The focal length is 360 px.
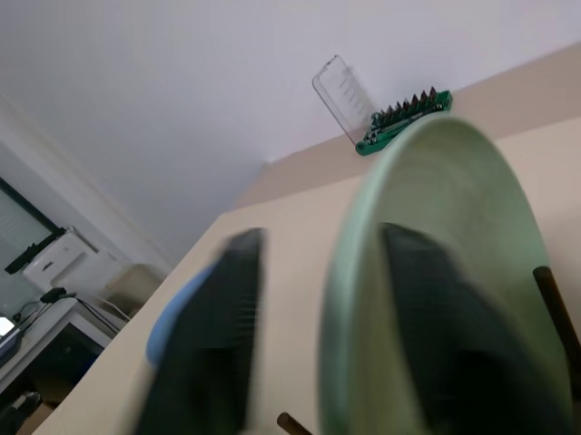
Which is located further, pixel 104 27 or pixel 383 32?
pixel 104 27

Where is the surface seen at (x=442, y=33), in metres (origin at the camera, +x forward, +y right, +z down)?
(0.551, 0.243, -0.286)

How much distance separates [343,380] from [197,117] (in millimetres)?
944

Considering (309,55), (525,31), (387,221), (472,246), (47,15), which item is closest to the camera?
(387,221)

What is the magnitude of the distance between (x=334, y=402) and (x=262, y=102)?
0.796 meters

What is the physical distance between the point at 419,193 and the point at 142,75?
3.148 feet

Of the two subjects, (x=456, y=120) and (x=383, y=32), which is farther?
(x=383, y=32)

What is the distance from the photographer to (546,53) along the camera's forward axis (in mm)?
510

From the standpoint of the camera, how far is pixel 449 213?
15.6 cm

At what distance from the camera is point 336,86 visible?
63.6 centimetres

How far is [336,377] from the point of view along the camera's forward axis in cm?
7.8

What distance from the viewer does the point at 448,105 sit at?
0.560m

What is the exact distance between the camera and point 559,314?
17.3cm

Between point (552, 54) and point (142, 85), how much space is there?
0.885 m

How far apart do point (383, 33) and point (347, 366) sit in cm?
63.1

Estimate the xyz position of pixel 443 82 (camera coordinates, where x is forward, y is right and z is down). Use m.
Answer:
(0.603, 0.267, -0.228)

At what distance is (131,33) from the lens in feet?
2.758

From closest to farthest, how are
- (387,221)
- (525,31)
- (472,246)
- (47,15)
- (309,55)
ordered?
(387,221) → (472,246) → (525,31) → (309,55) → (47,15)

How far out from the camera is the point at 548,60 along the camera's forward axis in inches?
19.51

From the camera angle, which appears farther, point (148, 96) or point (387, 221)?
point (148, 96)

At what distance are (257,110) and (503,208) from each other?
72.4 centimetres

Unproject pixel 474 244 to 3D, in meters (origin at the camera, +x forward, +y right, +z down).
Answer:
(0.169, 0.089, 0.013)

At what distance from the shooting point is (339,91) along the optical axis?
2.104 feet
